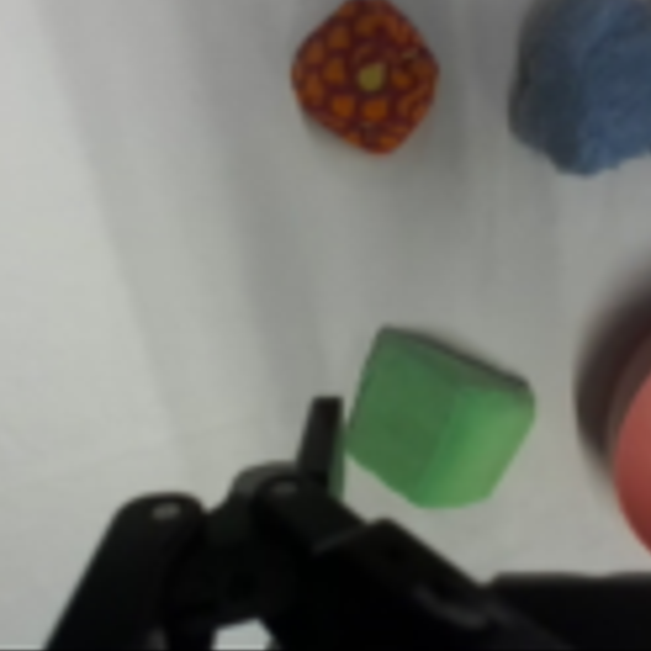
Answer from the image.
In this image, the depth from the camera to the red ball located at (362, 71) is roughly 26.3 centimeters.
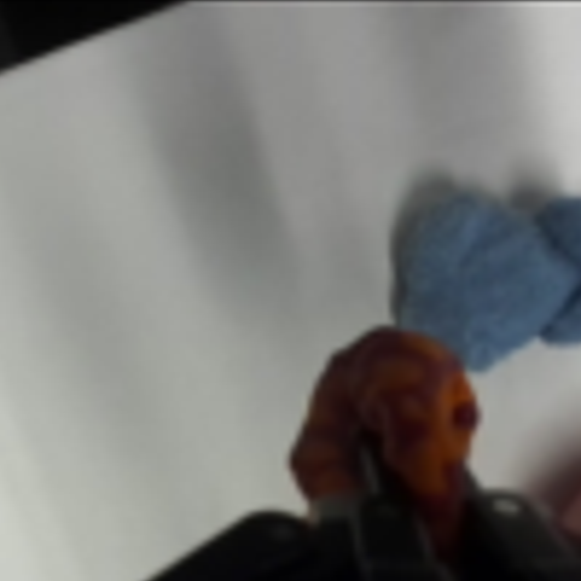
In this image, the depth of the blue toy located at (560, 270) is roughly 31.8 centimeters.
